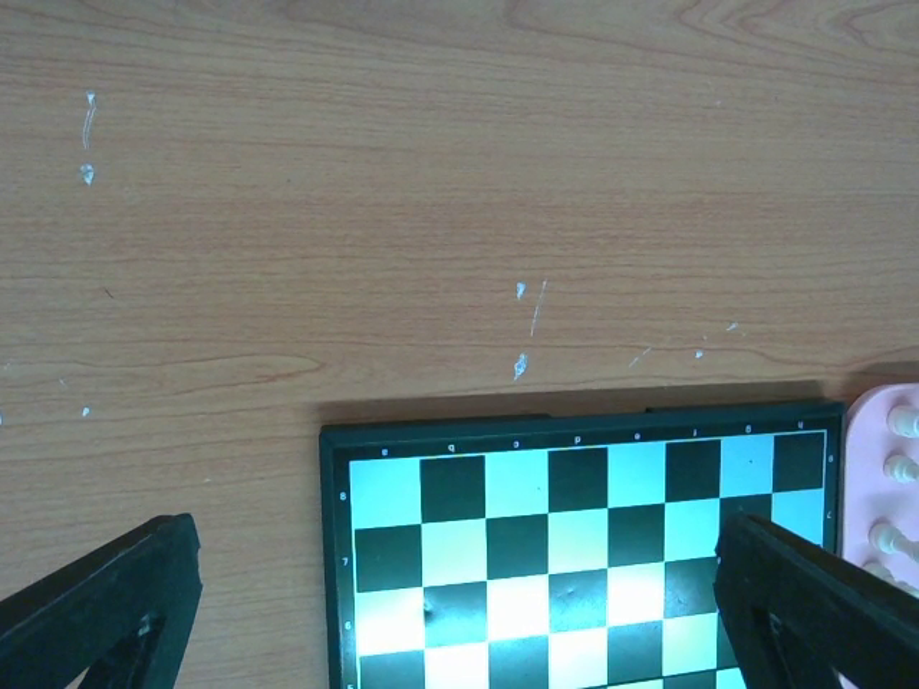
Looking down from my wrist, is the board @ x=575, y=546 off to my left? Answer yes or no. No.
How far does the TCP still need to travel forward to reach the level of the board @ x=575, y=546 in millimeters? Approximately 142 millimeters.
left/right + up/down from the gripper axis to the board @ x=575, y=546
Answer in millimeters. Right by 59 millimeters, down by 137 millimeters.
